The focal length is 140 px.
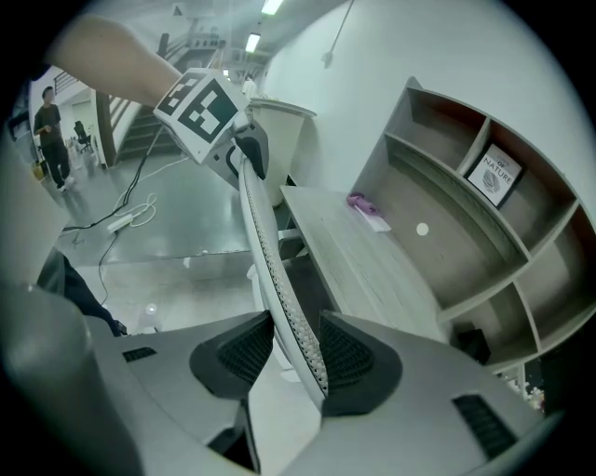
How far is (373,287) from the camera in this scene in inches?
13.14

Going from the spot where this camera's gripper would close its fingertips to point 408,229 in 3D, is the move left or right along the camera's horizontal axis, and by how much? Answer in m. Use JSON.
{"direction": "right", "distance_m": 0.469}

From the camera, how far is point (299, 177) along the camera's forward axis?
130.8 cm

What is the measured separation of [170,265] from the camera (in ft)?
2.106

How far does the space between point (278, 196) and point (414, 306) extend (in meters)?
1.086

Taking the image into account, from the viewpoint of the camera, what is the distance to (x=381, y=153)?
485 millimetres

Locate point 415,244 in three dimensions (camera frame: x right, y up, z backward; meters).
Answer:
(0.478, -0.021, -0.468)

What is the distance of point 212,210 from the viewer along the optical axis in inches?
36.76

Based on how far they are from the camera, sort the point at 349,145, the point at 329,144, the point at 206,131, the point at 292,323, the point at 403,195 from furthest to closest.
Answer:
the point at 329,144, the point at 349,145, the point at 403,195, the point at 206,131, the point at 292,323

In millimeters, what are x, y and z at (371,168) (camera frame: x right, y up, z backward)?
(320, 312, -532)

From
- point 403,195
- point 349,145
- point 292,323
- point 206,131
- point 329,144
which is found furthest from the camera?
point 329,144

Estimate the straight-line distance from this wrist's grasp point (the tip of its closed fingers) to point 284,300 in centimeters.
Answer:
1.6

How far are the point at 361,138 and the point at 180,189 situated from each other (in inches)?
57.13

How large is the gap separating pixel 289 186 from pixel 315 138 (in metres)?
0.810

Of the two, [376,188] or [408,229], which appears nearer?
[408,229]

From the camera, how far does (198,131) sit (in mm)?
105

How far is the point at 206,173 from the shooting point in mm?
1258

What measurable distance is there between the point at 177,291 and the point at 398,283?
119.4 centimetres

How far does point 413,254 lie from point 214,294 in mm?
1124

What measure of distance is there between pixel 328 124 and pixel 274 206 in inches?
31.09

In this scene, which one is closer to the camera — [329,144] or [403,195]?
[403,195]

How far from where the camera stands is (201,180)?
1.147 meters

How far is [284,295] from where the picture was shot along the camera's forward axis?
96 mm

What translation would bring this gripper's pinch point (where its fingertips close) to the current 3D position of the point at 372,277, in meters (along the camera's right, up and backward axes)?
(0.214, -0.052, -0.250)

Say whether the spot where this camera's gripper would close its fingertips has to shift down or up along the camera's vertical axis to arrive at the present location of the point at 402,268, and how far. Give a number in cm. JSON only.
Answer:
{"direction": "down", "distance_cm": 4.8}

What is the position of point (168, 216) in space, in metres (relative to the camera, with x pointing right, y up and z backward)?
(-0.923, 0.169, -0.774)

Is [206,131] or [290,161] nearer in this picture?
[206,131]
